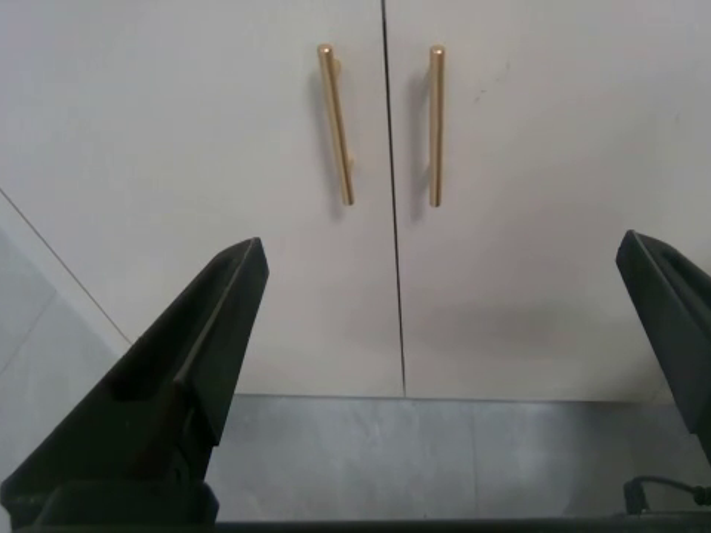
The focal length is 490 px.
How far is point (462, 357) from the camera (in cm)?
67.0
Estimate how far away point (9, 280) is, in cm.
52.8
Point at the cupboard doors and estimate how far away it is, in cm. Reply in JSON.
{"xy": [379, 193], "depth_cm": 43.7}
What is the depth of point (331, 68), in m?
0.315
